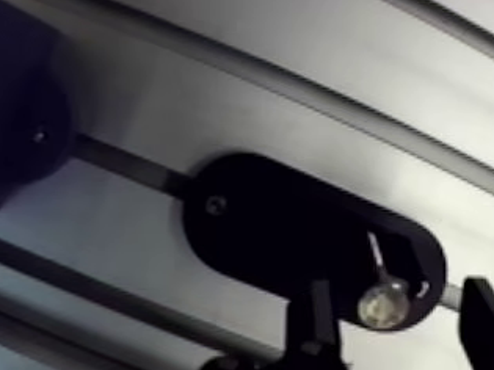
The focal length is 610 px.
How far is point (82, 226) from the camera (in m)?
0.217
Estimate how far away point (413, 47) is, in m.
0.219
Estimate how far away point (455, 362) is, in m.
0.246
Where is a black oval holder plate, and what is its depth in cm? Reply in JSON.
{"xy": [278, 229], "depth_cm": 21.5}
